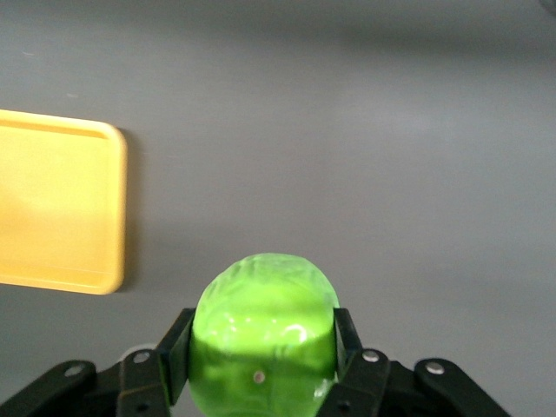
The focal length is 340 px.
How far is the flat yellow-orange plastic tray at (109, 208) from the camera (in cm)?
52.7
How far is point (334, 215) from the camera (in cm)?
51.8
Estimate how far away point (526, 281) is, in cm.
53.2
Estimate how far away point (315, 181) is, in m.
0.51
